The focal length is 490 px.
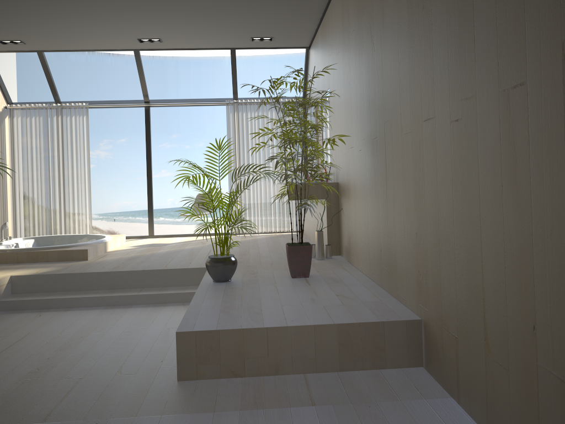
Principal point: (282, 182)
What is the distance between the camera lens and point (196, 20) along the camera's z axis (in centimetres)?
583

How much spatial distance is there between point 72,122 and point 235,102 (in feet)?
8.14

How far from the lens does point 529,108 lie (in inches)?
63.9

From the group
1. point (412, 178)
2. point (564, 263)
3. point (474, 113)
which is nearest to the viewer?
point (564, 263)

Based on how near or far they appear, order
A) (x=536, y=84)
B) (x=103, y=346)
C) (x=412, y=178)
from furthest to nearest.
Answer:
(x=103, y=346), (x=412, y=178), (x=536, y=84)

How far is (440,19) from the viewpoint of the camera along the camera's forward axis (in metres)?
2.33

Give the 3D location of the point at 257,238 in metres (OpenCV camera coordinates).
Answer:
(-0.35, 0.81, 7.03)

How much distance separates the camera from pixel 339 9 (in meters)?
4.79

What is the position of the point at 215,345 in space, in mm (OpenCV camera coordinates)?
(-361, 876, 2632)

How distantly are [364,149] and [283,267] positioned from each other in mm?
1369

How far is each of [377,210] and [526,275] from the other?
6.40 feet

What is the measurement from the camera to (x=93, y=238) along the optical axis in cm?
677

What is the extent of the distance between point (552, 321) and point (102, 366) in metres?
2.42

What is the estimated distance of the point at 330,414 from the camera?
2.19 meters

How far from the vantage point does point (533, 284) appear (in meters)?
1.63

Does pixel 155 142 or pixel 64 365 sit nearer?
pixel 64 365

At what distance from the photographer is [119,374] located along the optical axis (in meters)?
2.75

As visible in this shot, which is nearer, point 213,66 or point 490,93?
point 490,93

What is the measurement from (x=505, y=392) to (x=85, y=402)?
1.91 m

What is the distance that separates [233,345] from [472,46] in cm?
189

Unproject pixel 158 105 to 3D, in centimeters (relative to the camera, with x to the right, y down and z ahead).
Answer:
(-194, -120, 760)

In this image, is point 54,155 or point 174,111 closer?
point 54,155

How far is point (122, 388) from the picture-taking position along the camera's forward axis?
255 centimetres
